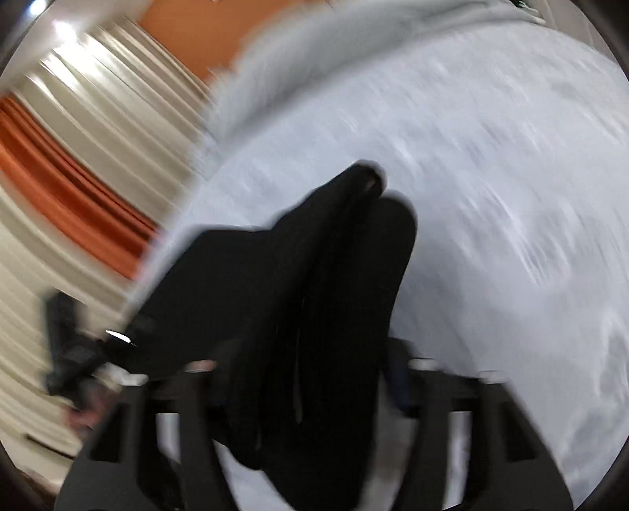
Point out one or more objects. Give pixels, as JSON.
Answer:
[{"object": "pants", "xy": [314, 275]}]

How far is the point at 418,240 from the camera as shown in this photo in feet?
0.668

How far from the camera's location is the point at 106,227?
1.081 m

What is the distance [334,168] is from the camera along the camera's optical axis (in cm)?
35.7

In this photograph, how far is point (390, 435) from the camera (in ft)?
0.409

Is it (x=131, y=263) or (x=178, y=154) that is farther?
(x=178, y=154)

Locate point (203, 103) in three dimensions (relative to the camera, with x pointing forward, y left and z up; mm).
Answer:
(1792, 1040, 1437)

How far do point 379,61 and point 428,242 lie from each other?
78.2 cm

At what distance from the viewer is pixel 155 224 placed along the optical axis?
1.394 m

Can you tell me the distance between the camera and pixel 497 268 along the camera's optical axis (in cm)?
14.5

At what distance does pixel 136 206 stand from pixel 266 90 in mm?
1192

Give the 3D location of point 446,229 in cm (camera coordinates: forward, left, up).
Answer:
(19.0, -11.8, 2.2)

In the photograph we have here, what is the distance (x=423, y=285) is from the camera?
17.9cm

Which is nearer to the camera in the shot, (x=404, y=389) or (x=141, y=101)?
(x=404, y=389)

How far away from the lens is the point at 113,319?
1.074 meters

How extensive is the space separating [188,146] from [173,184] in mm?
380

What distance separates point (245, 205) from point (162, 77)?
7.008 ft

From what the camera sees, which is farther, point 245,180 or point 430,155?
point 245,180
